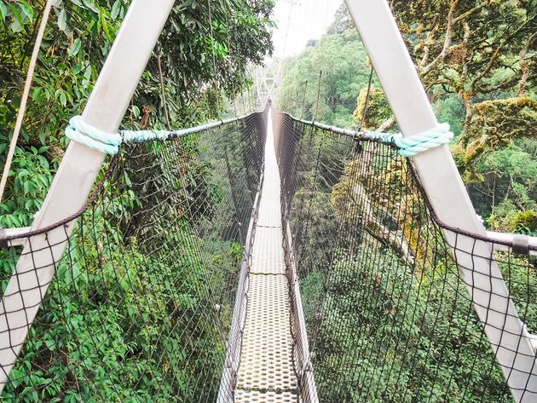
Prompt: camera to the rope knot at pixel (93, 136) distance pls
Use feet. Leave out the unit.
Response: 5.9

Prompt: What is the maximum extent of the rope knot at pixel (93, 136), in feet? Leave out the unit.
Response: 0.7

